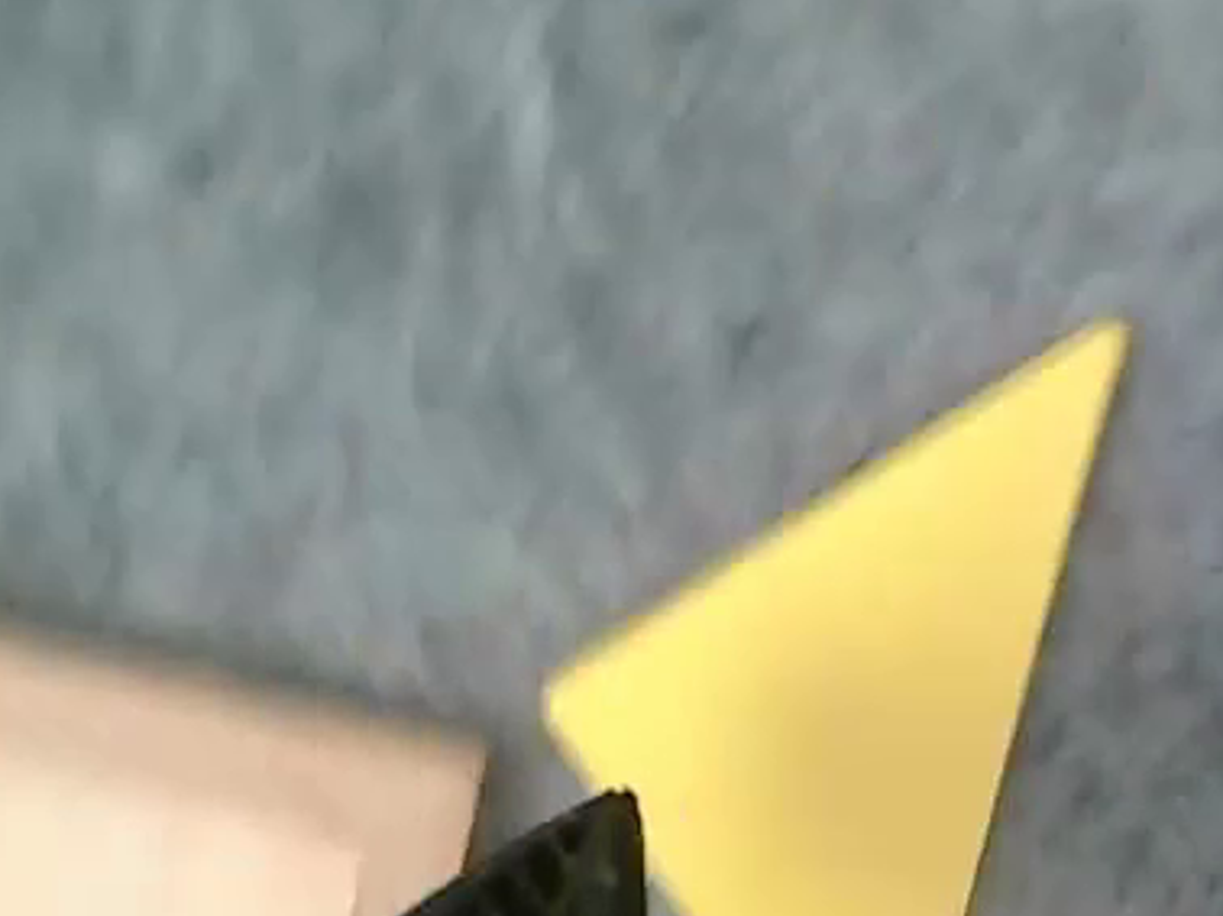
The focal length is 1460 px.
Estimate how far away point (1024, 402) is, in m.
0.150
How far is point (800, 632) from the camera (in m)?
0.154
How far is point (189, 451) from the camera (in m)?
0.147
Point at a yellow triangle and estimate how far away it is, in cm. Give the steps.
Position in the image: (807, 713)
Opposite edges: (599, 647), (1005, 758)
Size in pixels = sqrt((1005 - 599)**2 + (758 - 647)**2) = 421 px
Real size ~ 4.6 cm
Depth = focal length * real size / size in pixels = 1460 * 4.6 / 421 = 16.0 cm
